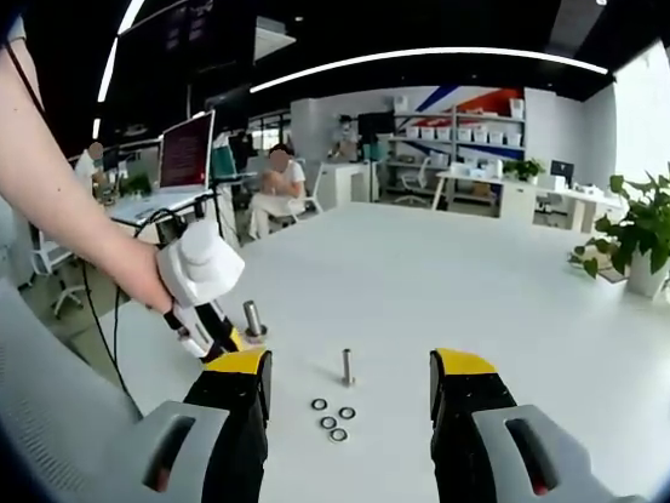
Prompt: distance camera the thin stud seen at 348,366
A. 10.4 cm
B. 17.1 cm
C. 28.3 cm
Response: C

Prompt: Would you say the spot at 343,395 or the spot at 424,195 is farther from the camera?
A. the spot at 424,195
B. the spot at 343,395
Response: A

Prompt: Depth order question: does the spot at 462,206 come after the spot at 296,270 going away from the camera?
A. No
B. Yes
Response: B

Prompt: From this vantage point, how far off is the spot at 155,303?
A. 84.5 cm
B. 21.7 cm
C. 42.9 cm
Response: B

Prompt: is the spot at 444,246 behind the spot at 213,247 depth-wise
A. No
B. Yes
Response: B

